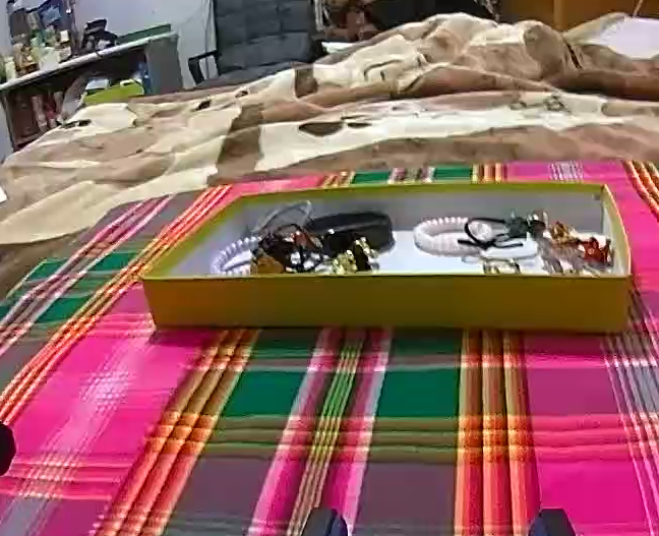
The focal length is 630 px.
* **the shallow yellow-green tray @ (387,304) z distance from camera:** 33 centimetres.
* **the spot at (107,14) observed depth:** 267 centimetres.
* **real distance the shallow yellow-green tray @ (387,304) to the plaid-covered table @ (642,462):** 16 centimetres.
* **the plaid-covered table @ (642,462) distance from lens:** 21 centimetres.
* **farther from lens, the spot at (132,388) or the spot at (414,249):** The spot at (414,249).
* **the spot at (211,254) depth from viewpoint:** 45 centimetres.
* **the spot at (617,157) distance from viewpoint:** 72 centimetres.
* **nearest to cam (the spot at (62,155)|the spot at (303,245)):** The spot at (303,245).
